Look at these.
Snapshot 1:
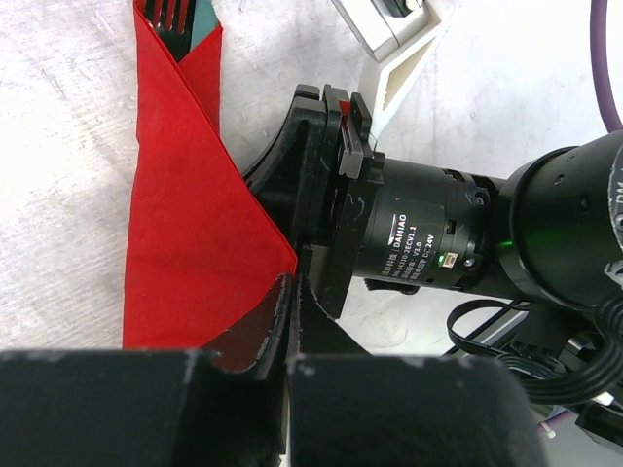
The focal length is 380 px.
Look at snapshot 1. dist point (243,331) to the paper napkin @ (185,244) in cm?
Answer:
They're about 10.4 cm apart.
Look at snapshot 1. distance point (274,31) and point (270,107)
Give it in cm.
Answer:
Close to 4.3 cm.
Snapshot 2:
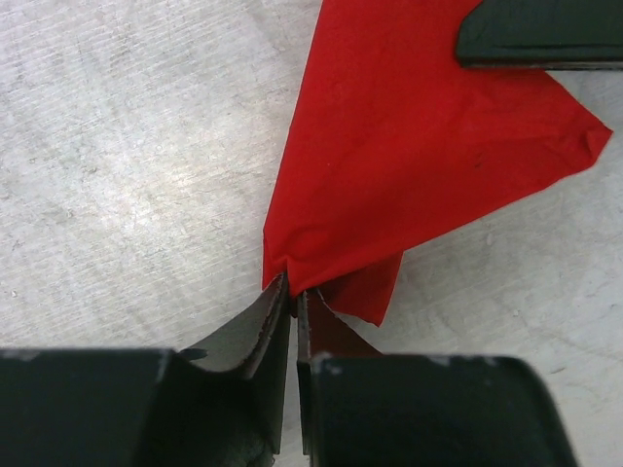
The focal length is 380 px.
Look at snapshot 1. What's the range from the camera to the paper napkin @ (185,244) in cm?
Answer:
Somewhere near 18.2 cm.
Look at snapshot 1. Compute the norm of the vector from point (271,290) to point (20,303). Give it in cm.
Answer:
It comes to 14.7 cm.
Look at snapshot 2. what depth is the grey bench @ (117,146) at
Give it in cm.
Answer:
15.0 cm.
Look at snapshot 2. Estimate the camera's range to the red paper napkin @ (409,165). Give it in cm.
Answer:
It's about 14.8 cm away.
